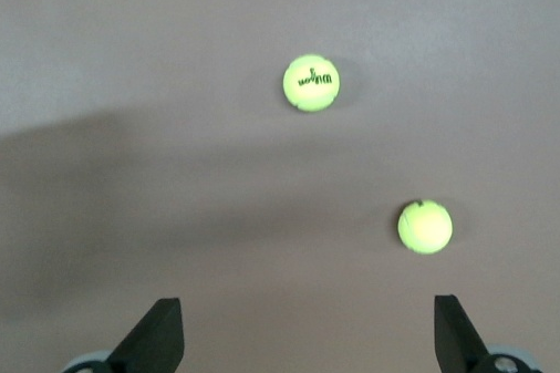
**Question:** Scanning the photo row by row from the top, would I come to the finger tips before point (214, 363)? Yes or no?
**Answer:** yes

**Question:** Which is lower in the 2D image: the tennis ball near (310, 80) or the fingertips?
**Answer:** the fingertips

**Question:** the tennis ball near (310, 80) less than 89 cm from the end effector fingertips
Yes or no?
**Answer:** yes

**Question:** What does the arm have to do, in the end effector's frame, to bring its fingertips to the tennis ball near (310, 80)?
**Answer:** left by 1.7 cm / up by 9.9 cm / forward by 34.9 cm

